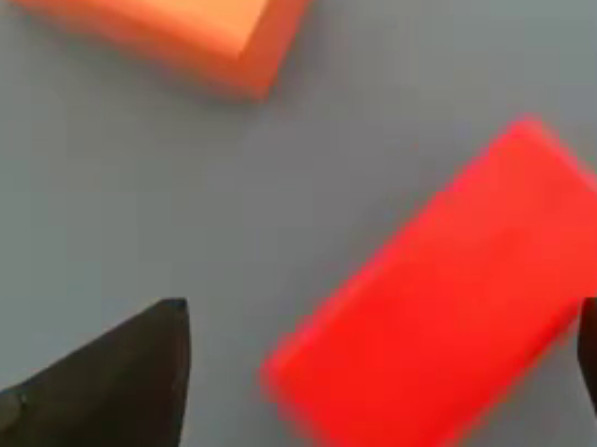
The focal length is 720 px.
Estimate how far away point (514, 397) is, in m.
0.137
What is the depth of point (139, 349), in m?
0.085
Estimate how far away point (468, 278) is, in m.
0.111
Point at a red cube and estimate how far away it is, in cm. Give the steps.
Pixel: (413, 351)
Opposite edges: (321, 441), (589, 173)
Apparent size = sqrt((589 - 321)^2 + (441 - 173)^2) = 379 px
Actual size: about 5.9 cm
Distance = focal length * actual size / apparent size = 720 * 5.9 / 379 = 11.2 cm
